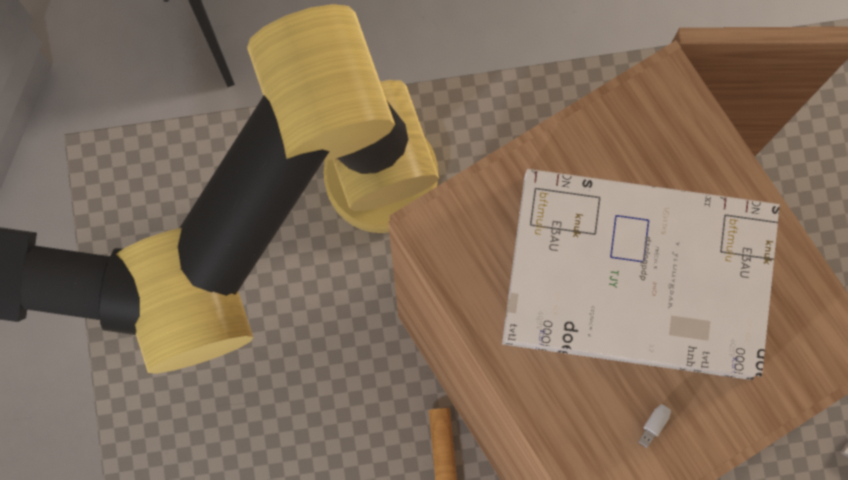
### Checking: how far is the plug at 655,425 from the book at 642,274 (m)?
0.12m

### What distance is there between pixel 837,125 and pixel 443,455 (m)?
0.63m

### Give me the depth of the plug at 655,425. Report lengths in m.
1.16m

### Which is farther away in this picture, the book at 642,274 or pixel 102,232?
pixel 102,232

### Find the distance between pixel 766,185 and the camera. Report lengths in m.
1.21m

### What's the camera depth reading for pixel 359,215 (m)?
1.77m

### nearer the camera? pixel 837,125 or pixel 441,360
pixel 441,360

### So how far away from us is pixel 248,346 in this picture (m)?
1.78m

